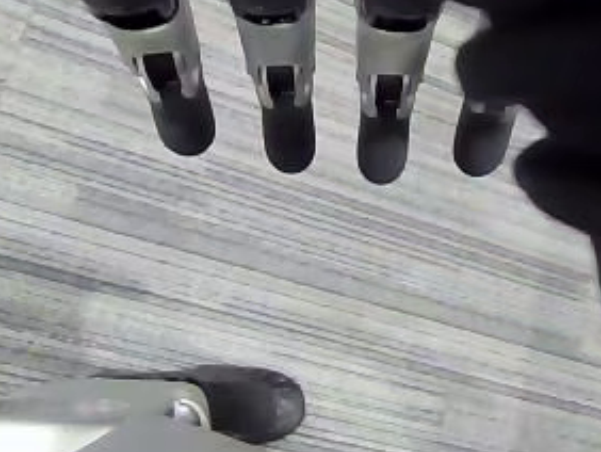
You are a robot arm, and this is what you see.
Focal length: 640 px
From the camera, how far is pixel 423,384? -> Roughly 585 millimeters.
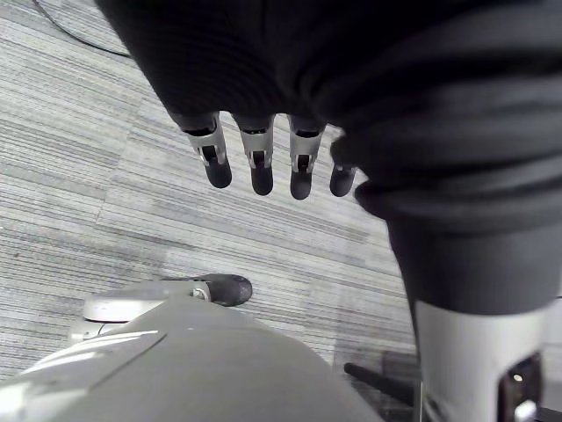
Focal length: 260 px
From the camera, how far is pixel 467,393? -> Roughly 67 millimeters.
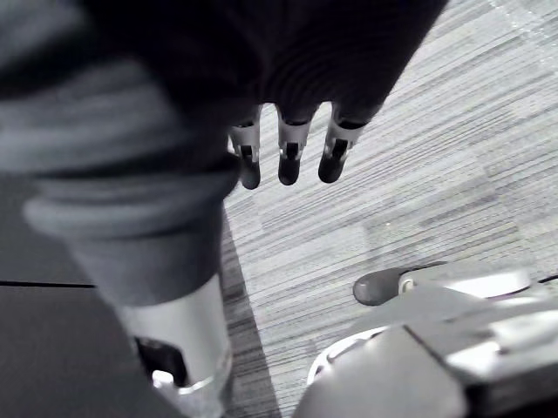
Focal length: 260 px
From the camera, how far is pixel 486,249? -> Roughly 473 millimeters.
